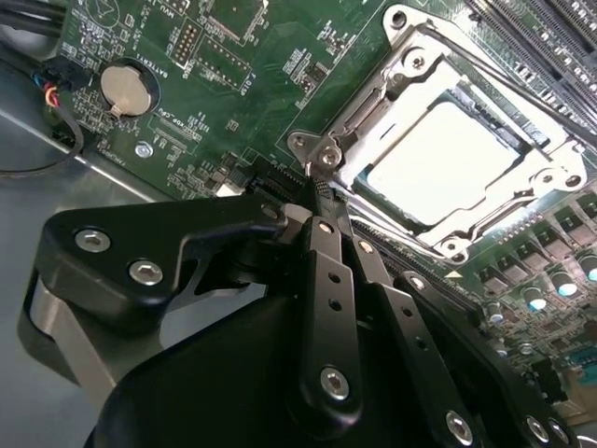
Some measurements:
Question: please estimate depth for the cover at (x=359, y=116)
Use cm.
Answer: 13.5 cm

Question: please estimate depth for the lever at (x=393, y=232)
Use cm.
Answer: 17.0 cm

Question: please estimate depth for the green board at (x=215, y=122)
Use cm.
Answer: 15.2 cm

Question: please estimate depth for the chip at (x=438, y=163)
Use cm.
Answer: 14.0 cm

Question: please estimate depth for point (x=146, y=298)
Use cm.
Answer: 6.6 cm

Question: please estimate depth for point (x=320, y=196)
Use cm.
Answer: 14.3 cm

